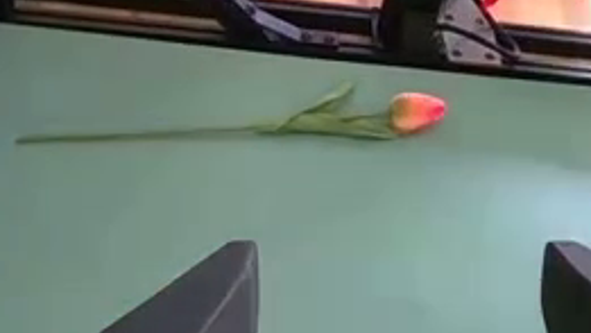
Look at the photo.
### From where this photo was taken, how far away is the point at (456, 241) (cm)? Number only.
54.2

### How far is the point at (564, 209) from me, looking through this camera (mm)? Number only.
574

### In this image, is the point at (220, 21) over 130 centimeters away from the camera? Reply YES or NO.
NO

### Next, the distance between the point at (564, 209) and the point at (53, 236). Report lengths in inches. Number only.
15.1

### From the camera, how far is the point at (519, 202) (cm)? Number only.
57.5

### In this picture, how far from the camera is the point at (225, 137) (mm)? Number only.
593

